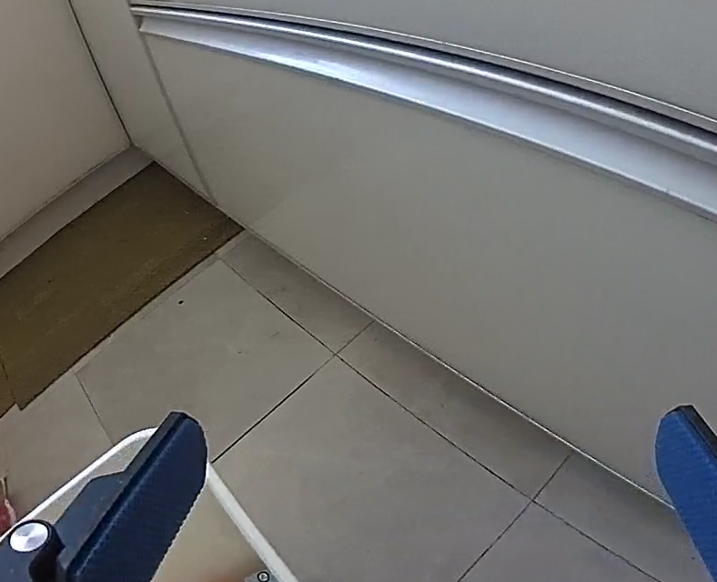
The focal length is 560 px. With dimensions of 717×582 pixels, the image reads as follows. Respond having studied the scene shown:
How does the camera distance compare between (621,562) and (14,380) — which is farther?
(14,380)

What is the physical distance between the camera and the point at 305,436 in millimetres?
617

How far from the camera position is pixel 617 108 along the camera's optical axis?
0.21 m

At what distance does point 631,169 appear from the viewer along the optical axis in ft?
0.73

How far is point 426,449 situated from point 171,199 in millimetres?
705

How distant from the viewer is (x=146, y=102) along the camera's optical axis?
775mm

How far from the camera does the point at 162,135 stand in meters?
0.81

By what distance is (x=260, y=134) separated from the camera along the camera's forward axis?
518 mm

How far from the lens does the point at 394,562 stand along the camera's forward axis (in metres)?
0.50

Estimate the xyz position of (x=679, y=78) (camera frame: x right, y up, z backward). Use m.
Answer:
(0.120, 0.081, -0.177)

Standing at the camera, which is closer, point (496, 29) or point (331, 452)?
point (496, 29)

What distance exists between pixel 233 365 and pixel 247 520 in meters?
0.45

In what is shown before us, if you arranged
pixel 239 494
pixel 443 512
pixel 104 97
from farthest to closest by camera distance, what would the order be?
pixel 104 97 > pixel 239 494 > pixel 443 512

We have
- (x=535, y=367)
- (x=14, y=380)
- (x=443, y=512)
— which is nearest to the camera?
(x=535, y=367)

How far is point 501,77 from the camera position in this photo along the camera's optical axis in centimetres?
24.7

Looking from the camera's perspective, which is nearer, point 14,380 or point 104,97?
point 14,380

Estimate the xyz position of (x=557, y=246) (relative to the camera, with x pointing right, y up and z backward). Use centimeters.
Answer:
(11.0, 2.4, -29.7)

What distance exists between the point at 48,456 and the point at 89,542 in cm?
74.8

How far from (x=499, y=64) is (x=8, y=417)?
0.85 metres

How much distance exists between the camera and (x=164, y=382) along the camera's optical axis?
0.72 m

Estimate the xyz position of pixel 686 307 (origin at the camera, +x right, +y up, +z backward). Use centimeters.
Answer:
(16.2, -1.0, -24.5)

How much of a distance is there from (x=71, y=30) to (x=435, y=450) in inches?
36.68

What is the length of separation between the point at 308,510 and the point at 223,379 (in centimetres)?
22.0
